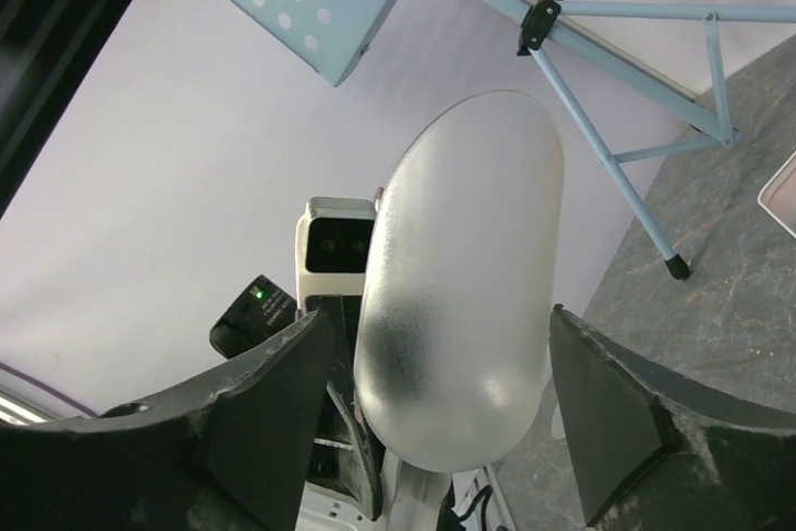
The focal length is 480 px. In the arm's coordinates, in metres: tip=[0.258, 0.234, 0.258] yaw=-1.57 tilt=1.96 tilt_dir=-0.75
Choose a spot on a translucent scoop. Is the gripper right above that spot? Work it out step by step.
Translucent scoop: pixel (451, 347)
Where the gripper would land: (528, 373)
Gap right in the image ≈ -0.004 m
Gap up in the image ≈ -0.010 m (measured in the arm's xy plane; from this camera angle, the point appears above the landing spot)
Image right, in the arm's axes = (cos(yaw), sin(yaw)) = (cos(-1.57), sin(-1.57)) = (0.001, -1.000)
Image up, in the arm's axes = (-sin(yaw), cos(yaw)) = (1.000, 0.001)
Move = gap right * image right + gap up * image up = -0.004 * (0.001, -1.000) + (-0.010) * (1.000, 0.001) = (-0.010, 0.004) m
New position = tip + move = (0.258, 0.234) + (-0.010, 0.004) = (0.248, 0.238) m
Distance to move = sqrt((-0.010)^2 + 0.004^2) = 0.011 m
Lined up (within 0.02 m)? 0.011 < 0.02, so yes
